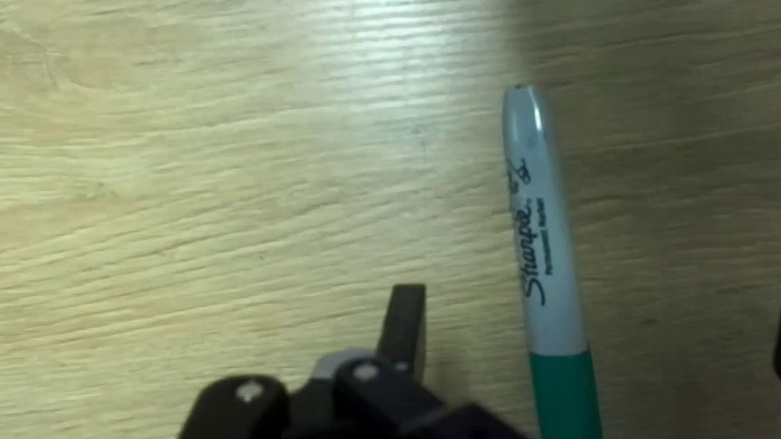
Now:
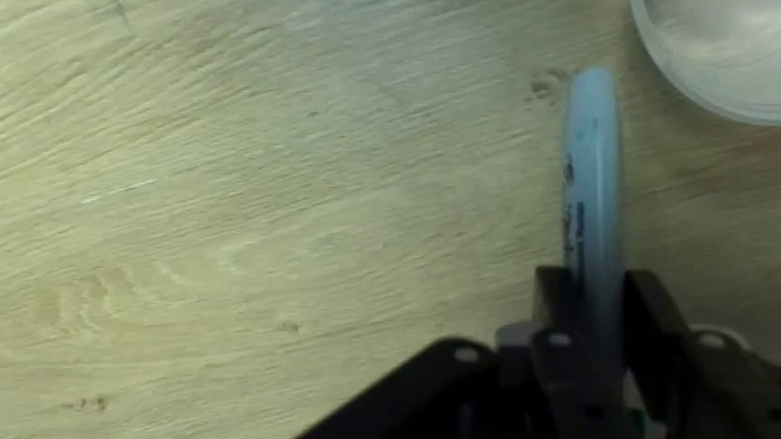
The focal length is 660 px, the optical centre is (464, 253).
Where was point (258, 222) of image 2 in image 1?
out of view
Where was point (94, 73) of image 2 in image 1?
[356, 206]
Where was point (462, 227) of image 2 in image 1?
out of view
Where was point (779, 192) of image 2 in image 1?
out of view
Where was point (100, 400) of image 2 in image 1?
out of view
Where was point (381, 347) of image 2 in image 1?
out of view
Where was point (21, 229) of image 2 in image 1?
[161, 397]
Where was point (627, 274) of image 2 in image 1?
on the gripper
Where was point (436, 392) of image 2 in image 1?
on the gripper
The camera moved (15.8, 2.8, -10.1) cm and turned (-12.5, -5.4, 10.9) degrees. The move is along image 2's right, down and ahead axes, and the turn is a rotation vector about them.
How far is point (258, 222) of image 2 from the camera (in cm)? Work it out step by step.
Match in image 1: out of view, so can't triangulate
Depth by eye ≈ 34.4 cm
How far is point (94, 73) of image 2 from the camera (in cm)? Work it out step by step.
Match in image 1: (356, 206)
Lens distortion: small
Without the rotation = (356, 206) rotated by (12.5, 5.4, -10.9) degrees = (395, 75)
Disparity in x = 395 − 94 = 301 px
Pixels from centre = 395 − 464 = -69 px
Depth = (focal length × move right − pixels from centre × move ahead) / disparity = (660 × 15.8 − (-69) × (-10.1)) / 301 = (10428 − 696.9) / 301 = 9731.1 / 301 = 32.3 cm
